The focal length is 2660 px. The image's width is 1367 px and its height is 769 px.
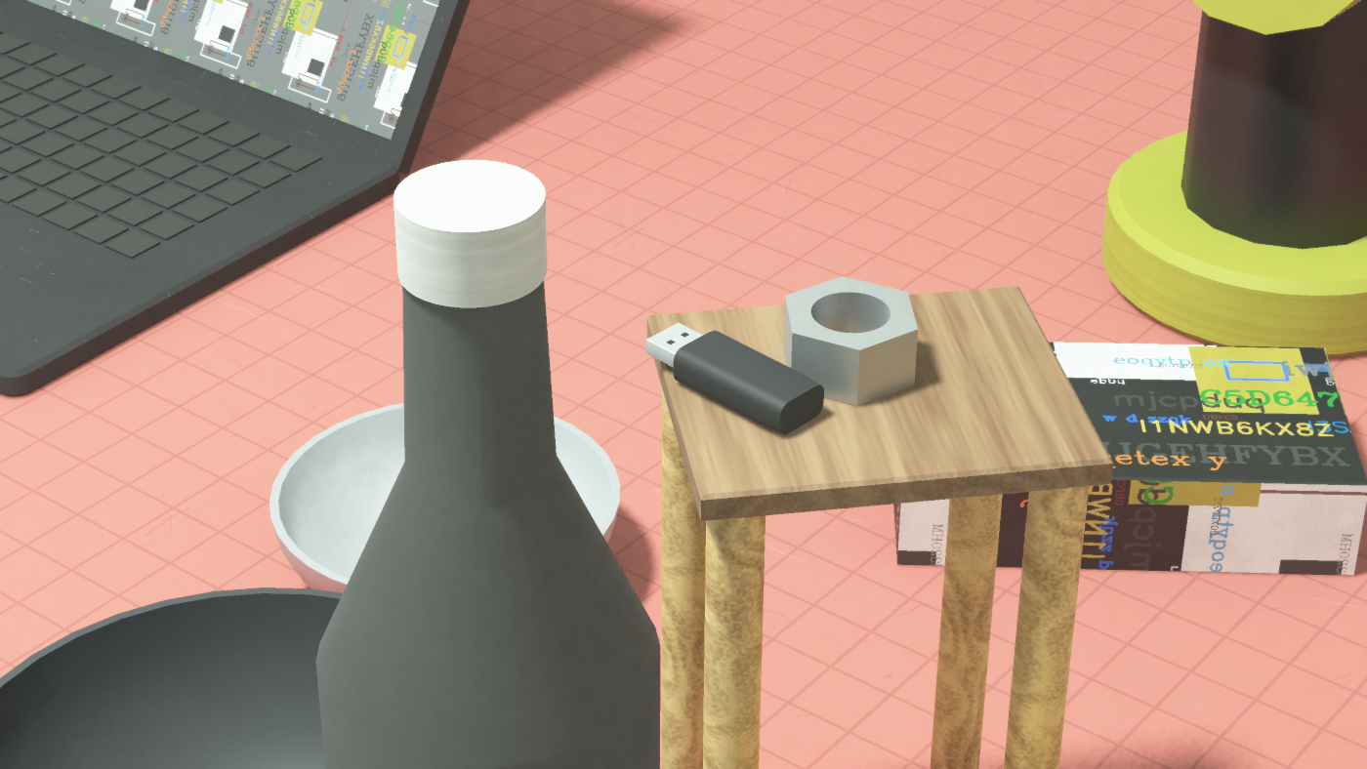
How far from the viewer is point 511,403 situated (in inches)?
21.17

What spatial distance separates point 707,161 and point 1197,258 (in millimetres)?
243

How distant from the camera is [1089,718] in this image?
0.861m

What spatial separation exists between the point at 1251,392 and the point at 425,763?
1.566 feet

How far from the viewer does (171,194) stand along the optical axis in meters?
1.129

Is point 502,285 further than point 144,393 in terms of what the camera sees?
No

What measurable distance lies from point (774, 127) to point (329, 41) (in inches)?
8.04

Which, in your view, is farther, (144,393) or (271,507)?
(144,393)

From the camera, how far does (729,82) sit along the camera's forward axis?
1.252 m

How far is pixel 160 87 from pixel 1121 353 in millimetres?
484

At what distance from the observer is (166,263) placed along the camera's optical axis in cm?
108.1

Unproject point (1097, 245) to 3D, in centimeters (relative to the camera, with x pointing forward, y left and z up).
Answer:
(112.3, -17.4, 5.9)

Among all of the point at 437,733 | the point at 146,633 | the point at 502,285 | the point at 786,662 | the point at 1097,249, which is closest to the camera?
the point at 502,285

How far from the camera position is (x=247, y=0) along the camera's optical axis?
3.958ft

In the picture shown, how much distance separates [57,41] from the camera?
4.127 ft

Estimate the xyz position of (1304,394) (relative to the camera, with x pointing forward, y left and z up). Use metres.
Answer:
(0.952, -0.222, -0.004)

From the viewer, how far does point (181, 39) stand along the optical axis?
1.224 meters
